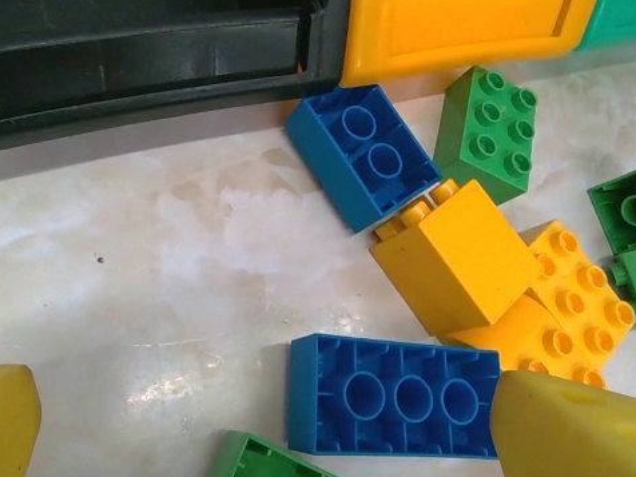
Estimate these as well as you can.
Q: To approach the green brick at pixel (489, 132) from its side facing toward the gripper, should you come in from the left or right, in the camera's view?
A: left
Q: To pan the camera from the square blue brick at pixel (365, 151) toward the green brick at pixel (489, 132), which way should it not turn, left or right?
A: left
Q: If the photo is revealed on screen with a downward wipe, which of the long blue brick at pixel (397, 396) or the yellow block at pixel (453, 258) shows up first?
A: the yellow block
